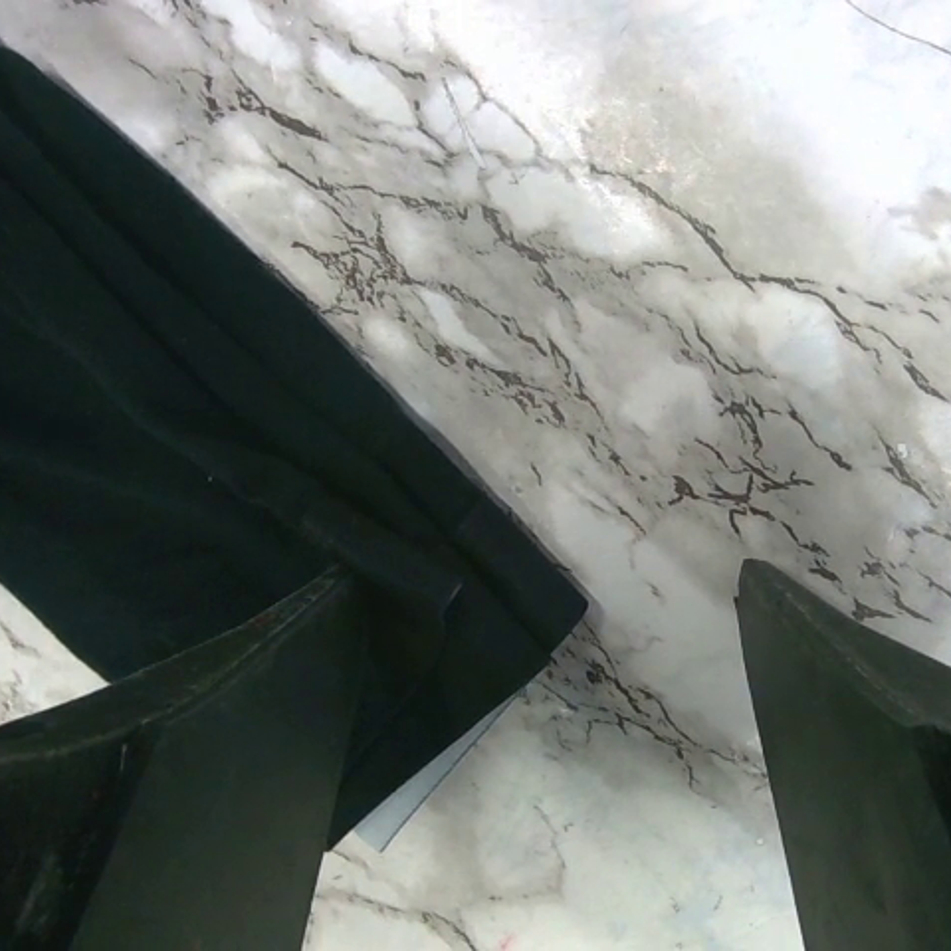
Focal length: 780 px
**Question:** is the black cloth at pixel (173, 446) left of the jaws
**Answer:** Yes

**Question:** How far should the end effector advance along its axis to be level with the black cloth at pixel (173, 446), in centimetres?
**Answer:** Approximately 2.7 cm

